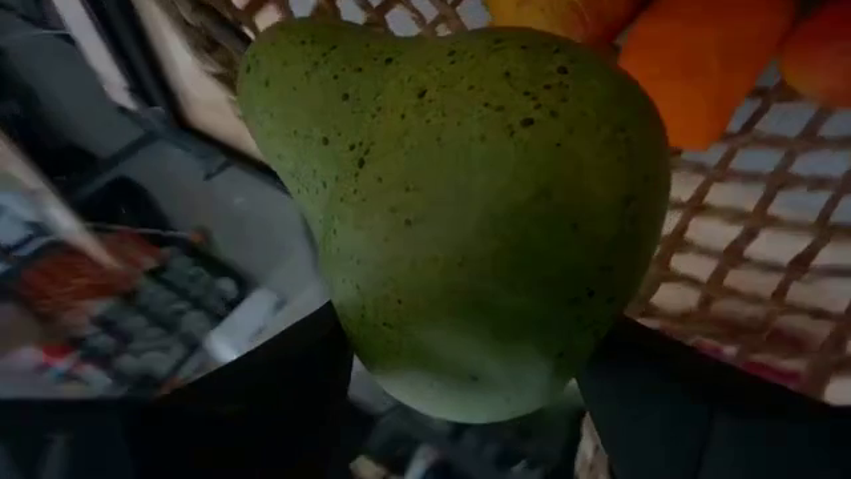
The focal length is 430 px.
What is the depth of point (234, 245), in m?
3.565
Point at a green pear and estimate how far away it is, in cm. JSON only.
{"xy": [466, 147], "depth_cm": 6.9}
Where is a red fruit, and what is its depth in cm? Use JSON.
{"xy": [817, 48], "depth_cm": 16.2}
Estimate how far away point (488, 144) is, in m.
0.068
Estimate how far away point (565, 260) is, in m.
0.071
